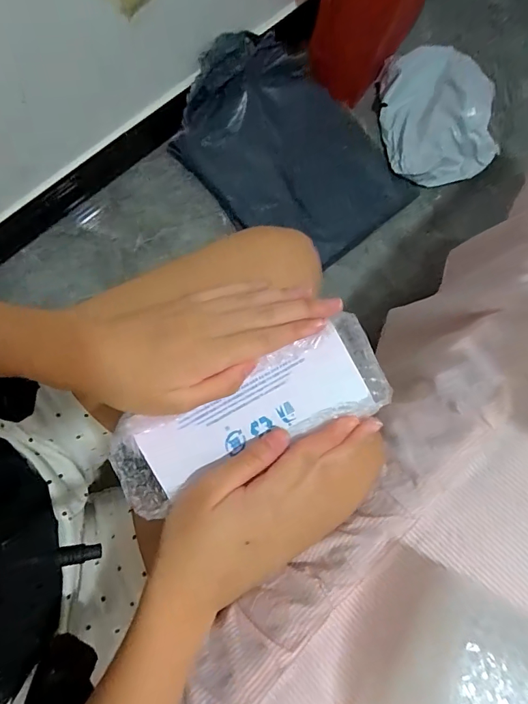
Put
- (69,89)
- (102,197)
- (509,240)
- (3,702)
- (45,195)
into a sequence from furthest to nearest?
(102,197) > (45,195) > (69,89) > (509,240) > (3,702)

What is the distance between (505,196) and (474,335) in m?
0.59

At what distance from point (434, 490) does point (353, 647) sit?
14.4 cm

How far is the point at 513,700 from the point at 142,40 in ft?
2.92

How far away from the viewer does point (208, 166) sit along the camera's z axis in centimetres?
86.8

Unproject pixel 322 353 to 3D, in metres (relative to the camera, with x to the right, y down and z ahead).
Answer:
(0.038, 0.001, 0.272)

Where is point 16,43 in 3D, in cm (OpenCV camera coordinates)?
(-31.7, -39.5, 53.4)

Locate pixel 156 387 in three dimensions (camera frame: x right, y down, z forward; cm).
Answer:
(-6.3, 2.1, 24.4)

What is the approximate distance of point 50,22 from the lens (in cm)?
53.3

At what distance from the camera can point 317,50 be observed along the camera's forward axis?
2.810ft

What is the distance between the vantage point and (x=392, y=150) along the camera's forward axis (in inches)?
35.49

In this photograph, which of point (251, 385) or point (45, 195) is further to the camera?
point (45, 195)

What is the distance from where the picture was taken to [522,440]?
36.9cm

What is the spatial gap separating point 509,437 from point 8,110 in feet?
2.54

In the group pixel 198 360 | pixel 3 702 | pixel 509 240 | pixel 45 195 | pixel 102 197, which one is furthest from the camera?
pixel 102 197

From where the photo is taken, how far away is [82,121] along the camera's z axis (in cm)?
70.3

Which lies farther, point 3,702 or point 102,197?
point 102,197

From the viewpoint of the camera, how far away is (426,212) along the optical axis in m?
0.91

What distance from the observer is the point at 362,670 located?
0.33 metres

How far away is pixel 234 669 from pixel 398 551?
0.550 feet

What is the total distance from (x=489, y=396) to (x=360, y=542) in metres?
0.18

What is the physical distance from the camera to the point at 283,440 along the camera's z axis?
0.26 metres

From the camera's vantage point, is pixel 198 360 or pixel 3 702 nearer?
pixel 198 360
